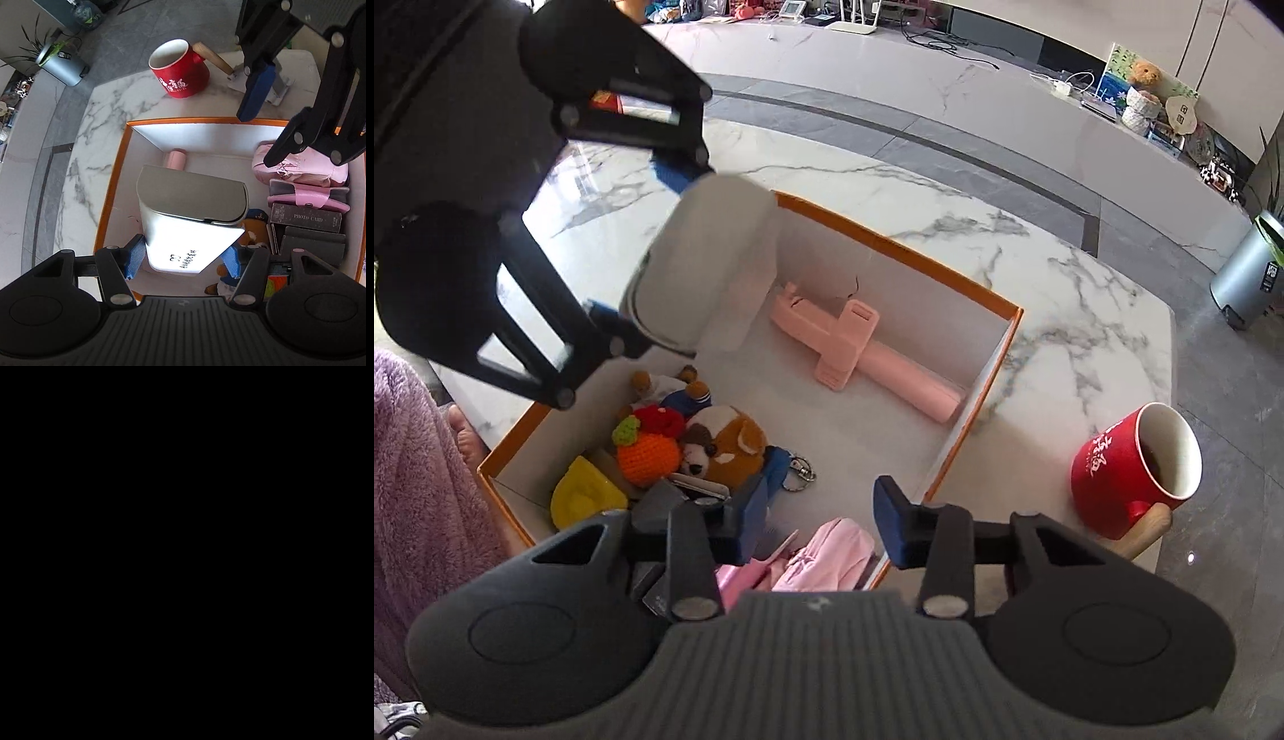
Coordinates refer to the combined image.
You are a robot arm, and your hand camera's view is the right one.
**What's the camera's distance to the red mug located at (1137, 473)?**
Approx. 23.1 centimetres

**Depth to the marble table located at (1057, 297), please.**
Approx. 42.7 centimetres

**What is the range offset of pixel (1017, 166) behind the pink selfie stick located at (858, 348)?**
Approx. 98.9 centimetres

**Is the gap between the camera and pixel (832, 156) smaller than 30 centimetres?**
No

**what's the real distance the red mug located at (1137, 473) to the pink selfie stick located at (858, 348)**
Approx. 22.9 centimetres

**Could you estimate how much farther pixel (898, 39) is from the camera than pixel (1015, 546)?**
Approx. 117.9 centimetres

